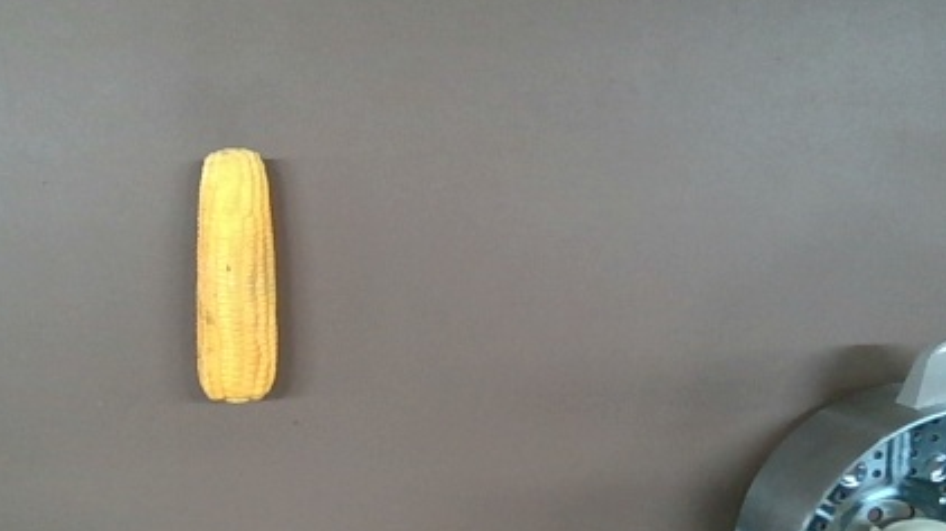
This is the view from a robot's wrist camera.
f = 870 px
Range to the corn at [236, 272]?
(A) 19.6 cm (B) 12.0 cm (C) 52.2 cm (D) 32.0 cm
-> (C) 52.2 cm
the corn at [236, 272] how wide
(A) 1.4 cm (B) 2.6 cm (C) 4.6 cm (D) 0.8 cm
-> (C) 4.6 cm
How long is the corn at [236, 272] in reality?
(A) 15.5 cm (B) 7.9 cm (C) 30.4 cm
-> (A) 15.5 cm
